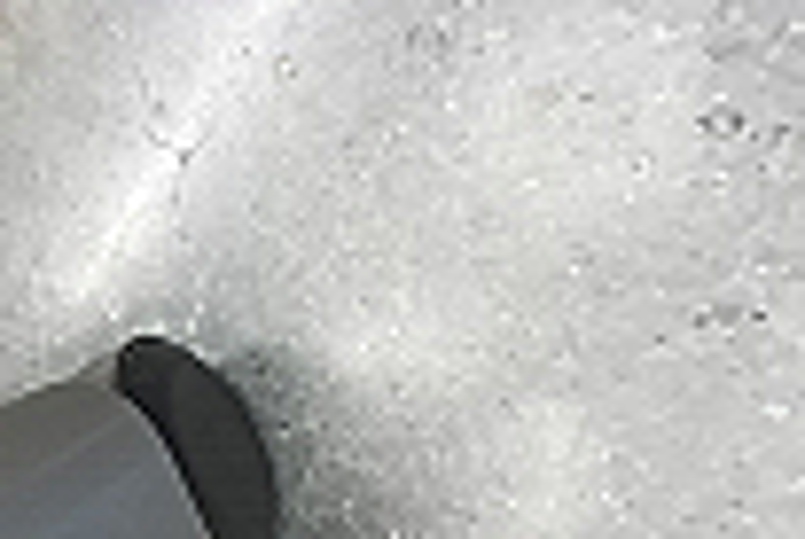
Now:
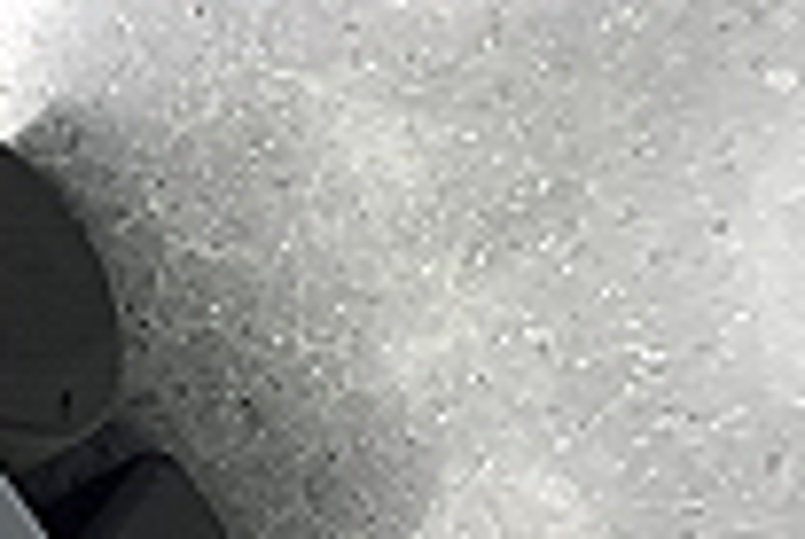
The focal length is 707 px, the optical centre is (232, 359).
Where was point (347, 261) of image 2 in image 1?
[453, 484]
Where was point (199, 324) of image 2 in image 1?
[333, 514]
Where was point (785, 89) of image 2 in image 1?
[781, 411]
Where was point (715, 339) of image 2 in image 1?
out of view
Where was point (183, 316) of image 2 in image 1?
[322, 507]
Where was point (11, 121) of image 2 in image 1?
[215, 350]
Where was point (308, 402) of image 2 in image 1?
out of view
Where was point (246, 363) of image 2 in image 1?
out of view
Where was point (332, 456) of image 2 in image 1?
out of view
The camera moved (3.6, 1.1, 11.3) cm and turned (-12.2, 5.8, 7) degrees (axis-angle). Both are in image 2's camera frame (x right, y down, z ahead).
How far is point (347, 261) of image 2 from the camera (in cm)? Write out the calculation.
Match in image 1: (453, 484)
Lens distortion: small
With the camera's turn undone = (453, 484) rotated by (12.2, -5.8, -7) degrees = (379, 309)
Shift in y = 309 - 261 = 48 px
Pixels from centre = 309 - 359 = -50 px
Depth = (focal length · move down - pixels from centre · move ahead) / shift = (707 · 1.1 - (-50) · 11.3) / 48 = (777.7 - (-565)) / 48 = 1342.7 / 48 = 28.0 cm
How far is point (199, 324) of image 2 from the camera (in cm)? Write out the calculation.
Match in image 1: (333, 514)
Lens distortion: small
With the camera's turn undone = (333, 514) rotated by (12.2, -5.8, -7) degrees = (268, 352)
Shift in x = 268 - 199 = 69 px
Pixels from centre = 268 - 232 = 36 px
Depth = (focal length · move right - pixels from centre · move ahead) / shift = (707 · 3.6 - 36 · 11.3) / 69 = (2545.2 - 406.8) / 69 = 2138.4 / 69 = 31.0 cm
